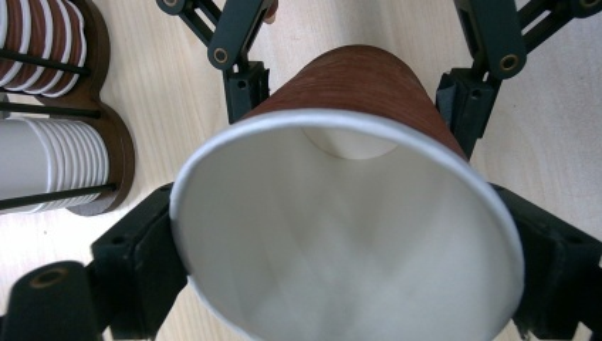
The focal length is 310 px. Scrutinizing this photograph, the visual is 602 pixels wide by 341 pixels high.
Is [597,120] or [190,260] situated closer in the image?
[190,260]

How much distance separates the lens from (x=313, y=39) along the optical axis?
8.34 inches

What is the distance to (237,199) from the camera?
95 mm

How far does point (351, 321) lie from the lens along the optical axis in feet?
0.300

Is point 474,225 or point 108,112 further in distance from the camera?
point 108,112

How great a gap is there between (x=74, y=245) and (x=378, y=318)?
0.335 metres

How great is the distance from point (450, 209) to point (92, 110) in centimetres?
28.6

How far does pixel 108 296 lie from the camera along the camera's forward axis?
6.4 cm

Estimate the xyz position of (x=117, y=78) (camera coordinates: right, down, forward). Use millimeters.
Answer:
(-163, -82, 271)

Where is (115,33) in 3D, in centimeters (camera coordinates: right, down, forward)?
(-16.2, -12.0, 26.7)

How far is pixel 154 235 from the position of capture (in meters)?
0.068

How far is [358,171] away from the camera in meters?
0.168

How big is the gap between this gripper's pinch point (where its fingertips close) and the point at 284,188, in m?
0.023

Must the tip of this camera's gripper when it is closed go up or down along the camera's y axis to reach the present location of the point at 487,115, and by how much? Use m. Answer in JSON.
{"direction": "up", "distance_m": 0.026}

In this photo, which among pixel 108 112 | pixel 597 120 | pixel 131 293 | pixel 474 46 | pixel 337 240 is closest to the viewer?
pixel 131 293

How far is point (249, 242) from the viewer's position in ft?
0.320

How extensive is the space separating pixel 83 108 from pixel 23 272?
0.217m

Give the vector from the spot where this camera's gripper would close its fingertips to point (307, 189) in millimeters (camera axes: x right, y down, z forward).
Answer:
(-7, 1, 30)

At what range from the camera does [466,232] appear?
0.082 m

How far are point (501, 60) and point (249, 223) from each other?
0.091 m

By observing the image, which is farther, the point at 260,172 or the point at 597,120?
the point at 597,120

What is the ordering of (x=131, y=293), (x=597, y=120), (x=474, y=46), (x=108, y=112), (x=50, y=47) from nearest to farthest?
(x=131, y=293)
(x=474, y=46)
(x=597, y=120)
(x=50, y=47)
(x=108, y=112)

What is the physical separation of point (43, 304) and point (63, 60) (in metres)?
0.266

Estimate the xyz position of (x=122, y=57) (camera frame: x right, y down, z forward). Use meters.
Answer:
(-0.156, -0.099, 0.267)

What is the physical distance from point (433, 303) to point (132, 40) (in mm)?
293

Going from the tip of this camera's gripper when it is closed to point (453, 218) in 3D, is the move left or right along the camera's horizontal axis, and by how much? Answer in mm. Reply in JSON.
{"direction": "right", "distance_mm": 35}

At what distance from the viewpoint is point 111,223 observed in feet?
0.947
